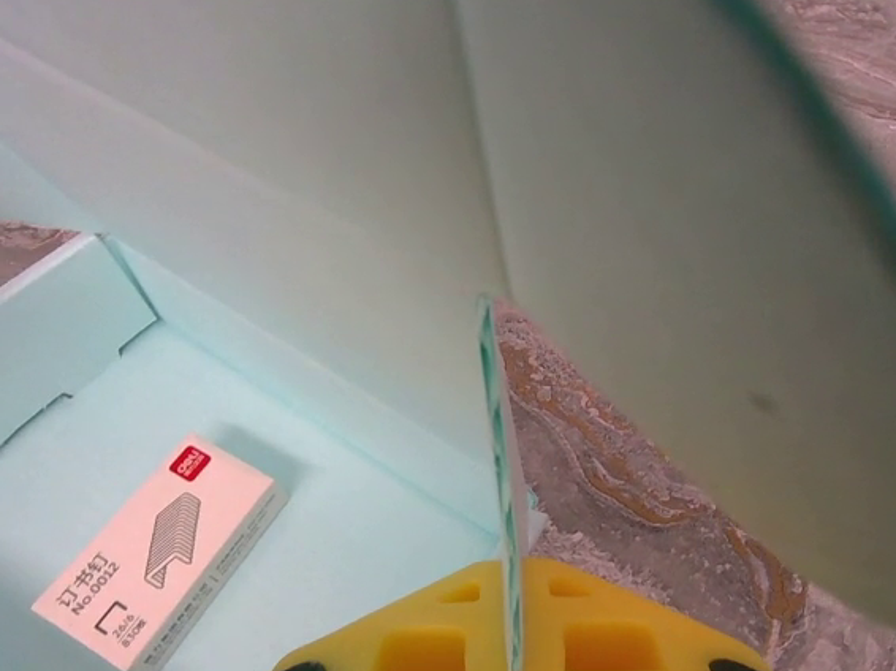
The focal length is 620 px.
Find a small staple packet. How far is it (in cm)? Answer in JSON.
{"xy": [159, 551], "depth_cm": 15.6}
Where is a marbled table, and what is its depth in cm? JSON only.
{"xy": [887, 171], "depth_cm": 27.2}
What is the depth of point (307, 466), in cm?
19.0
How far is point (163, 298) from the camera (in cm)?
19.0
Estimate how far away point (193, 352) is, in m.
0.209
